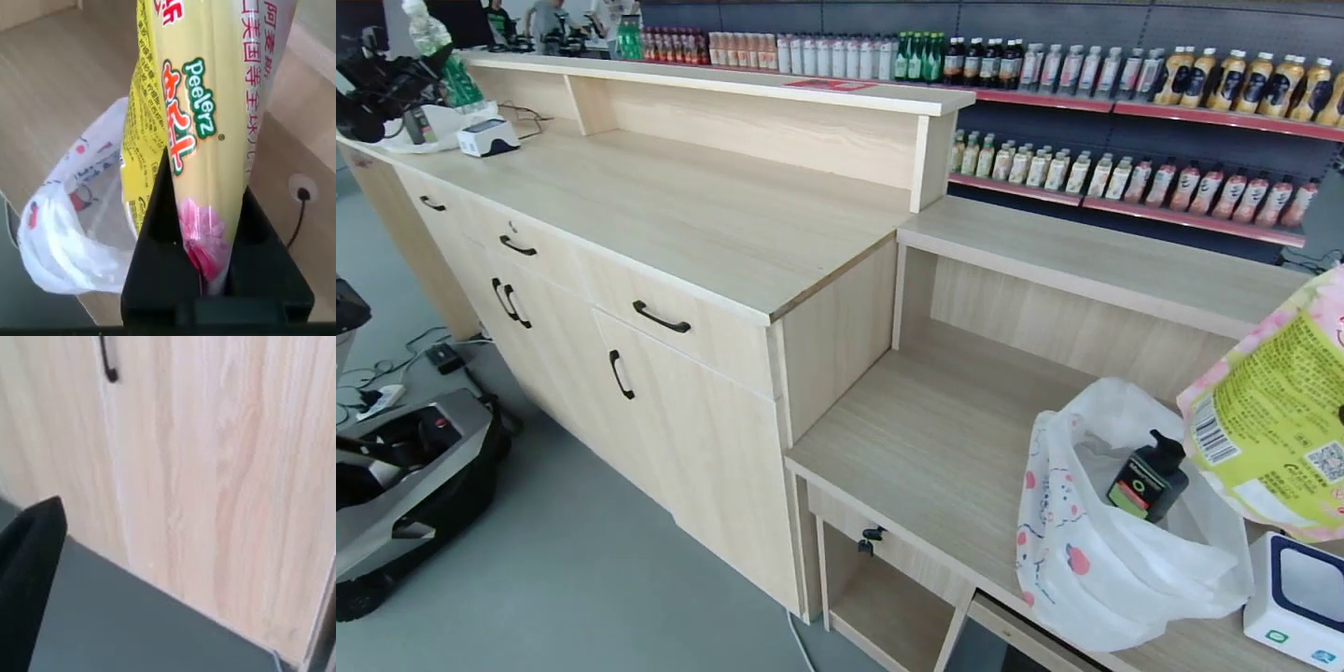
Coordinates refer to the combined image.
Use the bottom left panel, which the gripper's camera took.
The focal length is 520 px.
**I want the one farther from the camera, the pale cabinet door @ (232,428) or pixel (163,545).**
Pixel (163,545) is further.

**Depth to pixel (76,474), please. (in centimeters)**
It's 105.7 cm away.

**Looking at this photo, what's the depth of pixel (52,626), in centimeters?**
I'd estimate 115.4 cm.

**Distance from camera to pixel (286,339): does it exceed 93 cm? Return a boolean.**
false

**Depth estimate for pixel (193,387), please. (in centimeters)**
Pixel (193,387) sits about 72.3 cm away.

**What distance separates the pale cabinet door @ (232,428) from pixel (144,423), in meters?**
roughly 0.168 m

